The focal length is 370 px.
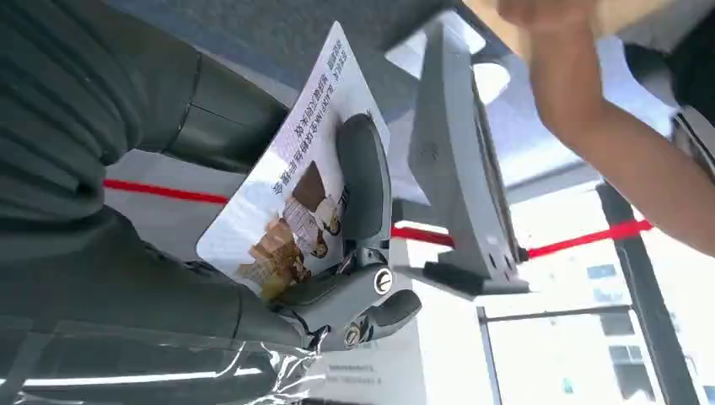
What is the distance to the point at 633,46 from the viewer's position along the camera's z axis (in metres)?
0.718

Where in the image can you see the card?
(290, 176)

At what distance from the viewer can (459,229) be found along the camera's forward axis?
1.193m
